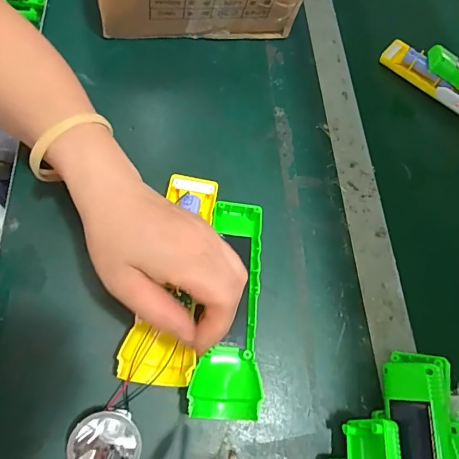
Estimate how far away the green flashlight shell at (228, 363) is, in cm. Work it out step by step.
Edges: (224, 200), (224, 420)
Physical size ≈ 17.9 cm
Size in pixels = 420 − 200 = 220 px
Focal length ≈ 410 px
Depth = focal length × physical size / size in pixels = 410 × 17.9 / 220 = 33.4 cm
